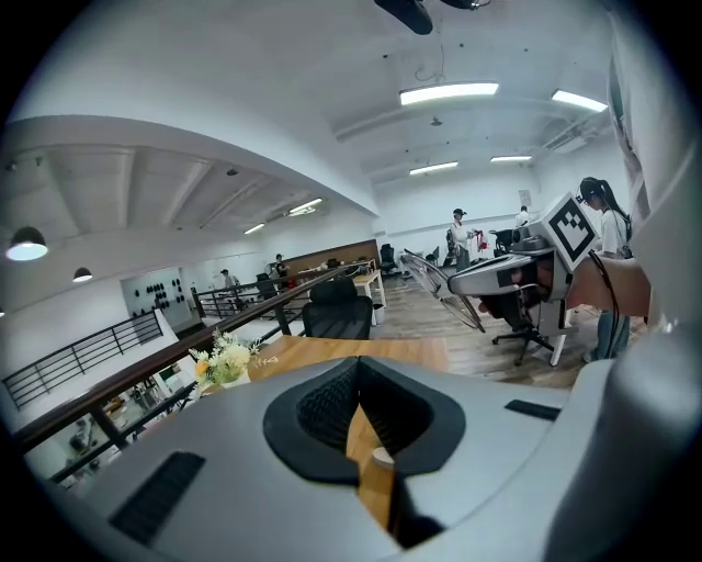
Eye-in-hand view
the depth at the spot at pixel 285,226? [m] Leave out the unit. 6.13
Next: the spot at pixel 259,145 or the spot at pixel 411,318, which is closer to the camera? spot at pixel 259,145
What's the camera's distance to the spot at pixel 372,165? [m] Leave out the unit. 3.99
I'd like the distance from the camera to the spot at pixel 443,243. [m] Leave out the unit. 4.87
Let me know the depth of the spot at pixel 429,246. [m] Leave out the unit. 5.05
So is the spot at pixel 394,195 further from the camera than 3 meters, would you say? Return a boolean. true
